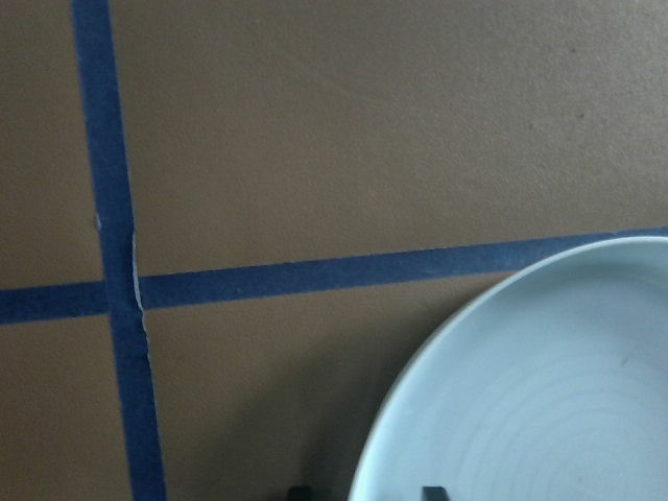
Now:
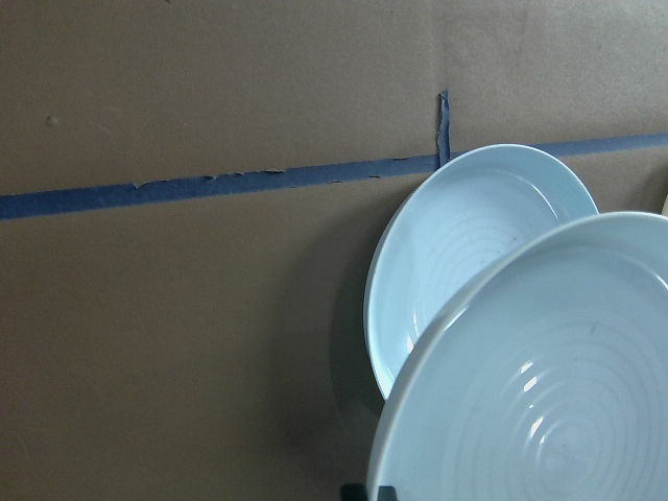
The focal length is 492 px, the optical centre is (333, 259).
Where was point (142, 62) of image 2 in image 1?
out of view
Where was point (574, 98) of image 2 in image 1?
out of view
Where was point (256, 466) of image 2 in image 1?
out of view
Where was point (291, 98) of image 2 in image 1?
out of view
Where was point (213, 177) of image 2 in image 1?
out of view
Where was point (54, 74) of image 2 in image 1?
out of view
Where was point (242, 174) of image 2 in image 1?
out of view
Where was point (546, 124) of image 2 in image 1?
out of view
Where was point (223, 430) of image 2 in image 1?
out of view
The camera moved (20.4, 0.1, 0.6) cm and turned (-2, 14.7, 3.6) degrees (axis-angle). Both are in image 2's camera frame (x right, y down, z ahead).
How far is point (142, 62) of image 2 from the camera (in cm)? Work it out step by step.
Same point in image 1: out of view, so can't triangulate
Estimated depth ~ 21.2 cm
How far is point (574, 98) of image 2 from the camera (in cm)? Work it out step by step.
Same point in image 1: out of view, so can't triangulate
Estimated depth ~ 32.2 cm
